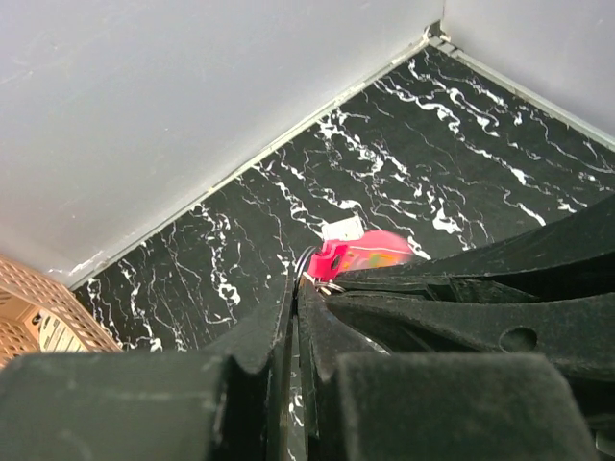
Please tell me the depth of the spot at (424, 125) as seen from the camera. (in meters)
around 0.595 m
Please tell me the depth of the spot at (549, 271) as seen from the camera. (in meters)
around 0.106 m
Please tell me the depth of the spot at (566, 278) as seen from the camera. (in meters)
around 0.105 m
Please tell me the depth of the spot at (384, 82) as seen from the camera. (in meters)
around 0.661 m
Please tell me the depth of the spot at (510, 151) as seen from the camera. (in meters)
around 0.535 m
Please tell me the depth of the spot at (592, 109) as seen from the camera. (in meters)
around 0.532 m
